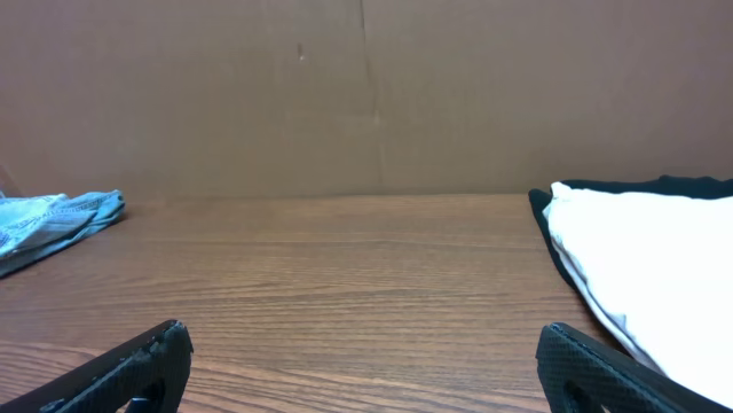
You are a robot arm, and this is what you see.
What is the distance that the fingertips are from the white garment located at (643, 244)?
A: 64.4 centimetres
B: 40.4 centimetres
C: 163.7 centimetres
D: 102.6 centimetres

B

